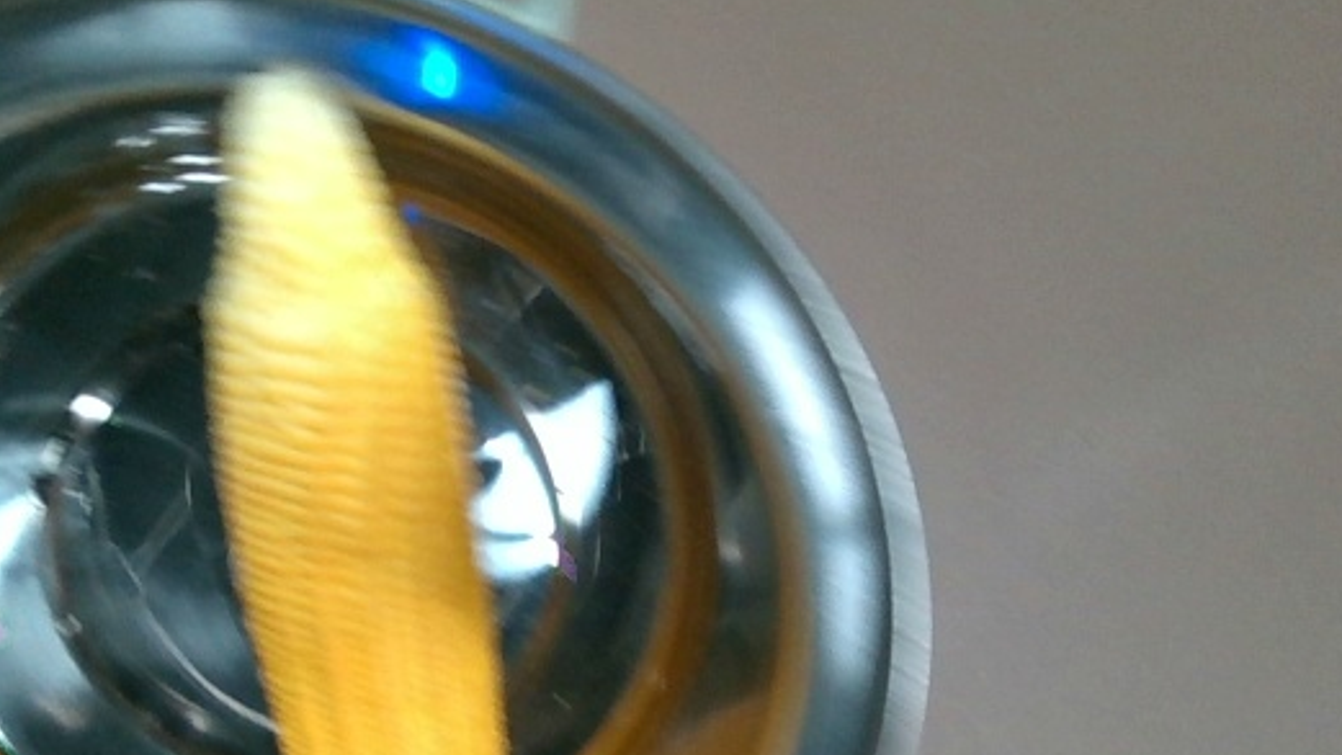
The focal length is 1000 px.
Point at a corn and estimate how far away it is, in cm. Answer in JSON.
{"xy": [356, 578], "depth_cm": 24.0}
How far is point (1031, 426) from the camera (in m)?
0.33
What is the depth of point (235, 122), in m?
0.23
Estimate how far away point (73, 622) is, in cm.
29.4
